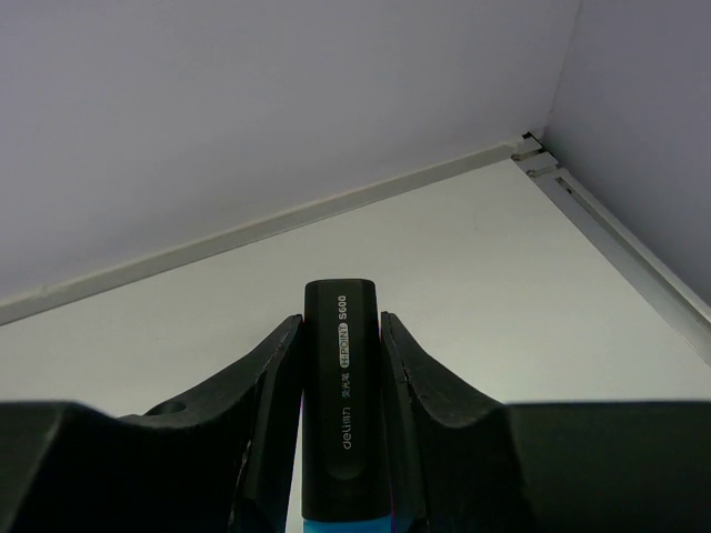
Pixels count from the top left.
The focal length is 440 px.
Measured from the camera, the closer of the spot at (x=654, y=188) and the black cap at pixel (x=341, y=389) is the black cap at pixel (x=341, y=389).
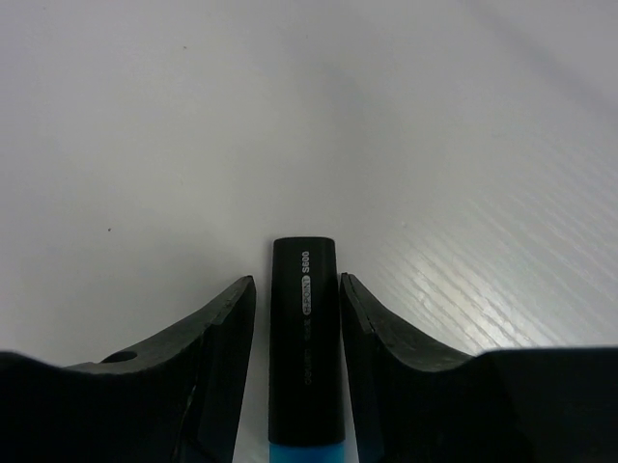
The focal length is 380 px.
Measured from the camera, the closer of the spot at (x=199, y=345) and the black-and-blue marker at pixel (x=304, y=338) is the spot at (x=199, y=345).
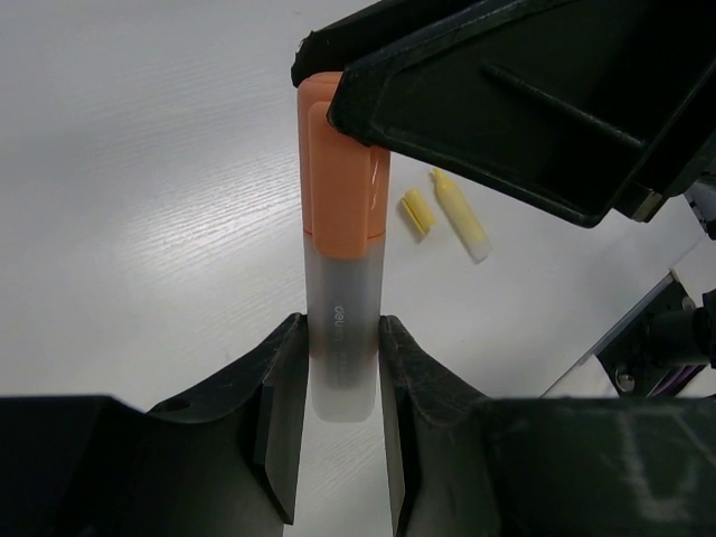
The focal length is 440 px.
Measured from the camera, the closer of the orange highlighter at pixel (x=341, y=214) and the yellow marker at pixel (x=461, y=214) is the orange highlighter.
